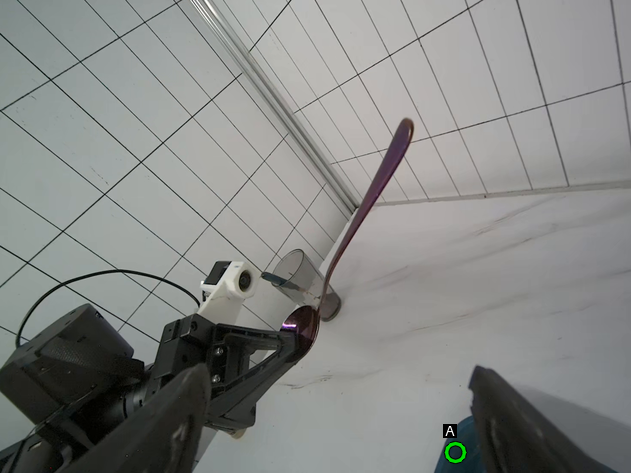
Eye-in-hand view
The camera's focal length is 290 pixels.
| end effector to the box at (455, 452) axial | 4 in |
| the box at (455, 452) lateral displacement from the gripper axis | right: 4 in |
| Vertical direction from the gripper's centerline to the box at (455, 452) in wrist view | down |
